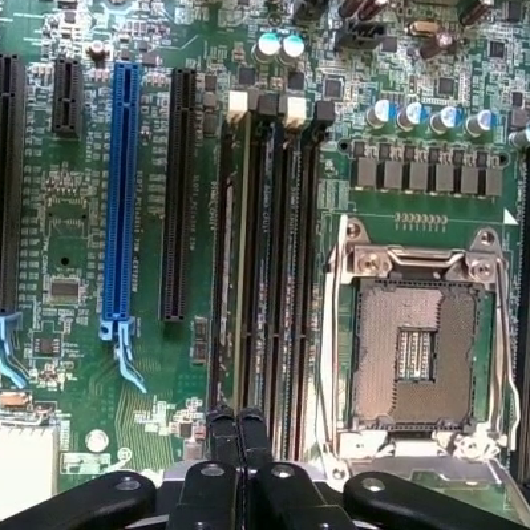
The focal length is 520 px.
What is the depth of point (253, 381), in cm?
19.6
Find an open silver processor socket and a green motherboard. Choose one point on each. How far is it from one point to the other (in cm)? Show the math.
Open silver processor socket: at (417, 344), depth ≈ 20.4 cm
Green motherboard: at (69, 198), depth ≈ 19.0 cm
Offset across the image ≈ 14.4 cm
Depth offset = 20.4 - 19.0 = 1.4 cm
Total distance = sqrt(offset across the image^2 + depth offset^2) = sqrt(14.4^2 + 1.4^2) = 14.5 cm
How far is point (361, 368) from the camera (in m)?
0.20
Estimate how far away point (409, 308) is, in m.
0.20
